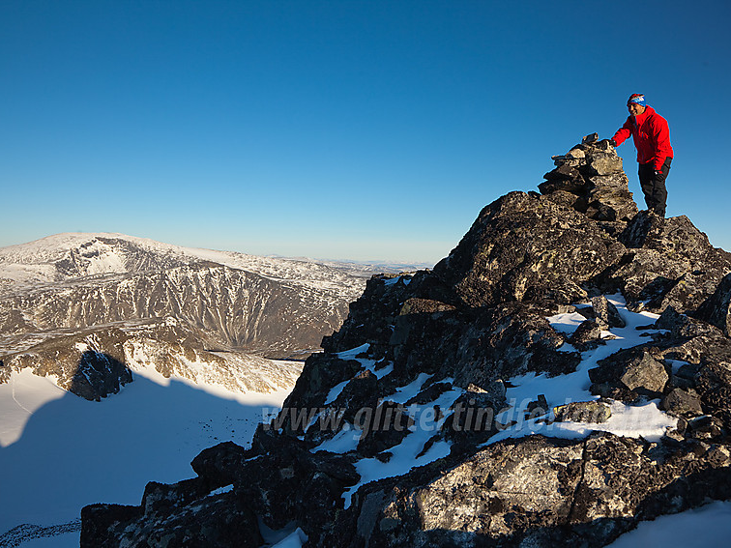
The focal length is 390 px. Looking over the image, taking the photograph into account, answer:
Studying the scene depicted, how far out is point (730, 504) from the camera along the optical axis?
733cm

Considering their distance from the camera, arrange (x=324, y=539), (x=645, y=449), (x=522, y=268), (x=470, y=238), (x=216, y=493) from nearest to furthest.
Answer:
(x=645, y=449) → (x=324, y=539) → (x=216, y=493) → (x=522, y=268) → (x=470, y=238)

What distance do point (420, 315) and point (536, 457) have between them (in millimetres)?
13143

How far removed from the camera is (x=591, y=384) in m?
10.6

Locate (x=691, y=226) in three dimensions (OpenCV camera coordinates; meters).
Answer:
(15.03, -2.16, 18.31)

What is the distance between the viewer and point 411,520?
804cm

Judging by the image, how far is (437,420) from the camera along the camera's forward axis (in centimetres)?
1348

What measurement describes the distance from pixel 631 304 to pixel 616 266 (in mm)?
3469

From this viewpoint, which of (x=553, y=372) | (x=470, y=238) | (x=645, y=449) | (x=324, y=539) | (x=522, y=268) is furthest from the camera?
(x=470, y=238)

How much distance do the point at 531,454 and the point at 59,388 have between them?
321ft

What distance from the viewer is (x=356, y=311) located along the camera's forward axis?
33.6m

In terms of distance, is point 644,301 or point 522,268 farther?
point 522,268

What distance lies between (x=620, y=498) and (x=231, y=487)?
44.1 ft

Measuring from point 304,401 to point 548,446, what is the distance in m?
20.3

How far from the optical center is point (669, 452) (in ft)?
26.7

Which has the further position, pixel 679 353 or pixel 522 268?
pixel 522 268

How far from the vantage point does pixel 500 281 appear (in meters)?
18.9

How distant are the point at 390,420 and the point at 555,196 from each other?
15549 mm

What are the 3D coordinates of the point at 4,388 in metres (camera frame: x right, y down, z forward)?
(-68.35, 21.66, 70.93)

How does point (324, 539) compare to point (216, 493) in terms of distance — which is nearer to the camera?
point (324, 539)

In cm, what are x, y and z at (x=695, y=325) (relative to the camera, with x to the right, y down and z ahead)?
(918, 144, 1105)

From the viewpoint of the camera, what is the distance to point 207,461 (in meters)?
16.7

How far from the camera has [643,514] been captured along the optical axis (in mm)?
7595
